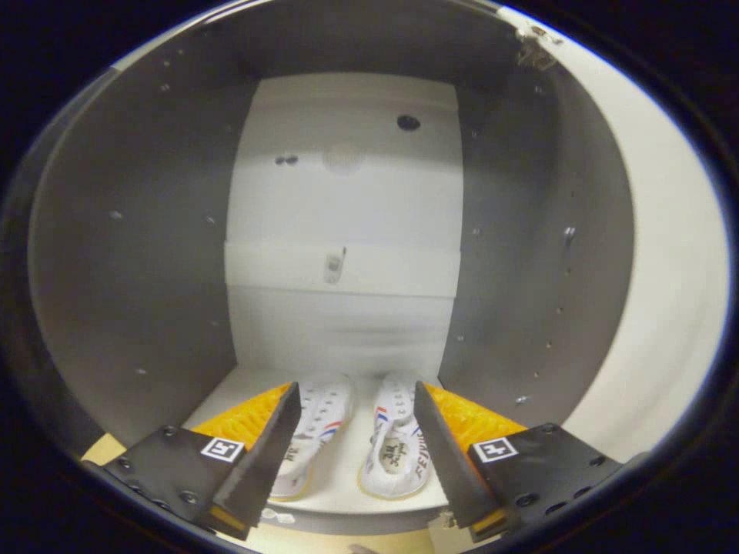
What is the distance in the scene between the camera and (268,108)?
0.988 ft

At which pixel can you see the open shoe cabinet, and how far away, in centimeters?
(346,200), 32.7 centimeters

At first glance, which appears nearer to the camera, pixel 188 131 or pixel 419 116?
pixel 188 131

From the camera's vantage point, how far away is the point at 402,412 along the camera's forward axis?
0.24 m

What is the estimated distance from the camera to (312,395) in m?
0.28

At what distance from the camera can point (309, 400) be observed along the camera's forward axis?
10.53 inches

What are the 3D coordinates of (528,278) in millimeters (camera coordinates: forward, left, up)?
(190, -139, 0)

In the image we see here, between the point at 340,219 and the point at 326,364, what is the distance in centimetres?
24.4

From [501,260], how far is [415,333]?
17.9cm

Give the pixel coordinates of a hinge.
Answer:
(534, 46)

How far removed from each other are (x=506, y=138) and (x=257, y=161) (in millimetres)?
333

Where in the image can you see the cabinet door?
[670,253]

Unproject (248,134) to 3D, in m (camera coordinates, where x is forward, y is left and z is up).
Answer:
(0.305, 0.190, 0.263)

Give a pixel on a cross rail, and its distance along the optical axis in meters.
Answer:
[342,269], 0.337 meters

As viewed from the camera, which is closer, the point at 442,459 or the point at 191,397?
the point at 442,459

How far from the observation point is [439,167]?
0.33 meters

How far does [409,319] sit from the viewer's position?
35.1cm

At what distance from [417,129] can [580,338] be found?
14.57 inches

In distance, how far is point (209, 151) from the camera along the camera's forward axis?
0.782ft

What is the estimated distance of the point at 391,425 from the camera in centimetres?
22.0
